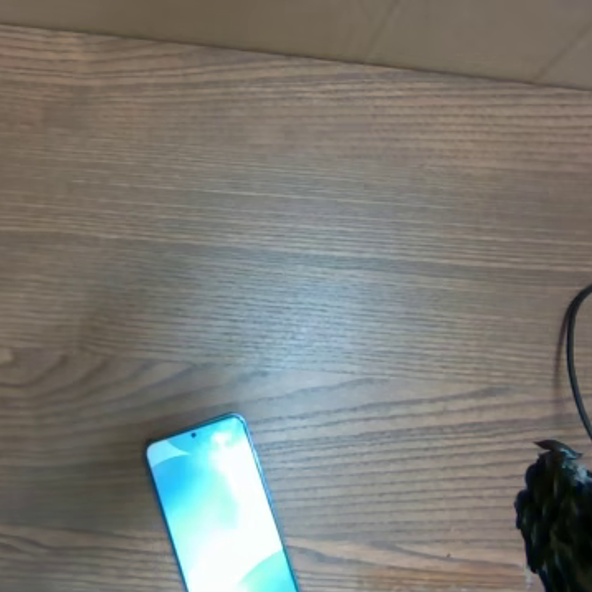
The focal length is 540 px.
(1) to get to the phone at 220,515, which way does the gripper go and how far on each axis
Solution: To touch the phone at 220,515, the robot must shift its gripper 0.009 m left, 0.233 m down and 0.204 m forward.
